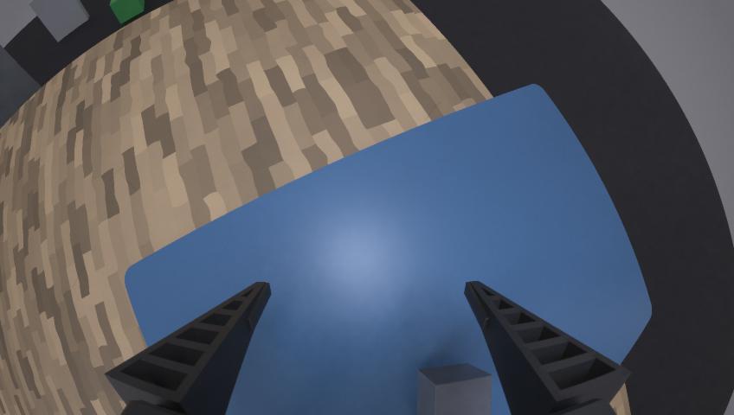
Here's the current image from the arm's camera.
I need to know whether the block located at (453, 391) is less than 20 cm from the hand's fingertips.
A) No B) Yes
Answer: B
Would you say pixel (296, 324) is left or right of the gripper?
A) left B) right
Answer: A
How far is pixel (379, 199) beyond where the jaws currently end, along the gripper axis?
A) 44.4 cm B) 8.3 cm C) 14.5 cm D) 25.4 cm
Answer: B
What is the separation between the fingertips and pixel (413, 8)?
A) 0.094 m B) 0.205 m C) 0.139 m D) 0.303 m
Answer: D
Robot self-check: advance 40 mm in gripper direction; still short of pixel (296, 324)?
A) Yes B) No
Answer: B
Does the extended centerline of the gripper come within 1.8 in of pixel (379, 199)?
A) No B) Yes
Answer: B
